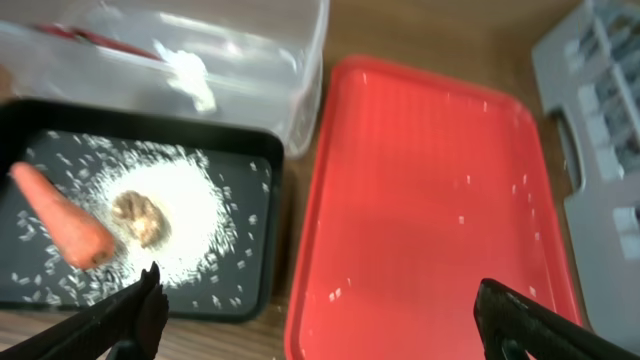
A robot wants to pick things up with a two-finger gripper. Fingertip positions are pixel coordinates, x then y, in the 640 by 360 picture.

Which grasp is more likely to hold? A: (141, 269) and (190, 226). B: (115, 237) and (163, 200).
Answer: B

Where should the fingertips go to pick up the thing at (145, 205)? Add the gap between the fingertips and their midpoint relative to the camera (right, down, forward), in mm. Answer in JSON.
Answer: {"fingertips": [[119, 241], [167, 203]], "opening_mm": 51, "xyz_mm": [-161, 37, 296]}

